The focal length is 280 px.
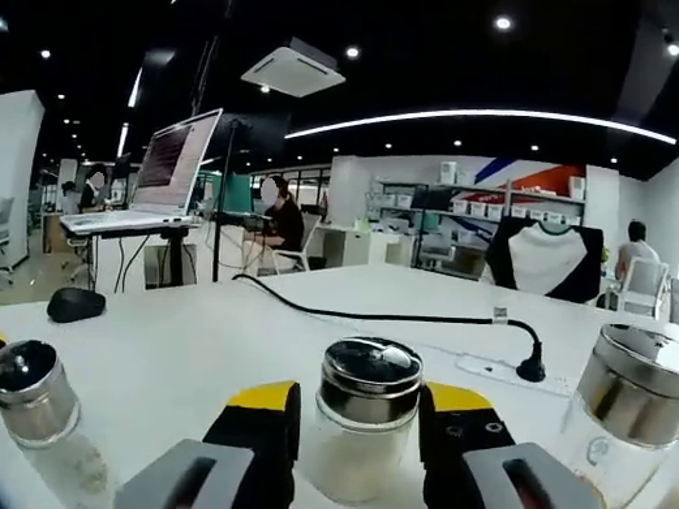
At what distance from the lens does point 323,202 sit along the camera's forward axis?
575.2 centimetres

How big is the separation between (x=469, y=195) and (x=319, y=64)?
3569 millimetres

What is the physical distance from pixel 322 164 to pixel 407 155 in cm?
176.9

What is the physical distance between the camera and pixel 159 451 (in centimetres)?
11.0

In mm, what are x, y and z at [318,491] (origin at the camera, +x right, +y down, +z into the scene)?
(-15, 132, 111)

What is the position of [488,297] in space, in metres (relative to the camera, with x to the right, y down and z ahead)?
(0.375, 0.108, 0.619)

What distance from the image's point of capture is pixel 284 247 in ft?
7.46

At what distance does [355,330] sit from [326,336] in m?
0.05

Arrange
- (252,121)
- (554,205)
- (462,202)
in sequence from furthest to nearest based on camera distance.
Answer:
(462,202), (554,205), (252,121)

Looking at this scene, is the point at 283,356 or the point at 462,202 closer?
the point at 283,356

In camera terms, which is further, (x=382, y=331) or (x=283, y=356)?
(x=382, y=331)

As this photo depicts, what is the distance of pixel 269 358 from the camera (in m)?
0.26

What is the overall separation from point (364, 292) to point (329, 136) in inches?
221.03

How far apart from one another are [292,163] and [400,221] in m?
2.65

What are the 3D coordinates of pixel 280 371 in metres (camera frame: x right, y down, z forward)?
(-0.057, 0.110, 0.240)

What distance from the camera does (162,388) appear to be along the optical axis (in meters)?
0.17

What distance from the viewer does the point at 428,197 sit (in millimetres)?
3513

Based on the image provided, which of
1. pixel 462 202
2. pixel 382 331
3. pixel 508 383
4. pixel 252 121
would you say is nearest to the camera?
pixel 508 383

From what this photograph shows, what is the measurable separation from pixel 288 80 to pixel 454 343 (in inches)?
130.43

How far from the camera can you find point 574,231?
0.70m

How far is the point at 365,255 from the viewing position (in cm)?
332.2

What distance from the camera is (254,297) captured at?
45.5cm

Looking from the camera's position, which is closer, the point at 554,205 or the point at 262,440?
the point at 262,440
